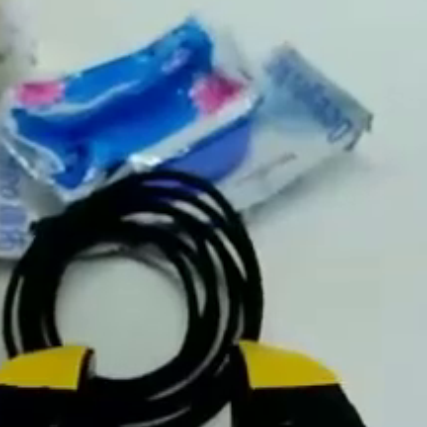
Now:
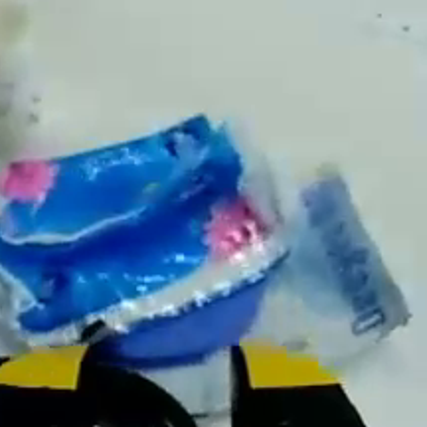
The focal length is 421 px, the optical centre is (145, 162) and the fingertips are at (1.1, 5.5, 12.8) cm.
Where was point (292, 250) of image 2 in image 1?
[265, 97]
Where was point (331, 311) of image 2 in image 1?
[305, 133]
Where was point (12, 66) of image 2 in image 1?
[15, 12]
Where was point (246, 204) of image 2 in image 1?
[220, 75]
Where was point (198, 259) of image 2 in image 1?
[190, 116]
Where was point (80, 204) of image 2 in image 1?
[91, 88]
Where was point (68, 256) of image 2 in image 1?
[86, 125]
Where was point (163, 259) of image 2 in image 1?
[162, 121]
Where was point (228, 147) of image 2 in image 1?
[201, 31]
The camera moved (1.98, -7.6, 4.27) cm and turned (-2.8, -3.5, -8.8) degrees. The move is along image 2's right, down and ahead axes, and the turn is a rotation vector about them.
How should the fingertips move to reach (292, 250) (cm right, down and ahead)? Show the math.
In image 1: (265, 97)
Lens distortion: large, but it mostly cancels out here
With the camera's turn undone = (265, 97) rotated by (2.8, 3.5, 8.8) degrees = (305, 96)
Parallax in y = 96 - 250 = -154 px
Pixels from centre = 96 - 162 = -66 px
Depth = (focal length × move down - pixels from centre × move ahead) / parallax = (421 × (-7.6) - (-66) × 4.27) / (-154) = (-3199.6 - (-281.82)) / (-154) = -2917.78 / (-154) = 18.9 cm
Right of the camera ≈ 7.0 cm
Down from the camera ≈ 4.2 cm
Offset = (right, down, depth) - fingertips = (7.0, 4.2, 18.9) - (1.1, 5.5, 12.8) = (5.9, -1.3, 6.1) cm
Between the fingers? no
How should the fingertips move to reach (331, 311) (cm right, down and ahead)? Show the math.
In image 1: (305, 133)
Lens distortion: too large to triangulate
Depth by eye ≈ 16.0 cm
Right of the camera ≈ 8.0 cm
Down from the camera ≈ 6.4 cm
Offset = (right, down, depth) - fingertips = (8.0, 6.4, 16.0) - (1.1, 5.5, 12.8) = (6.9, 0.9, 3.2) cm
Between the fingers? no
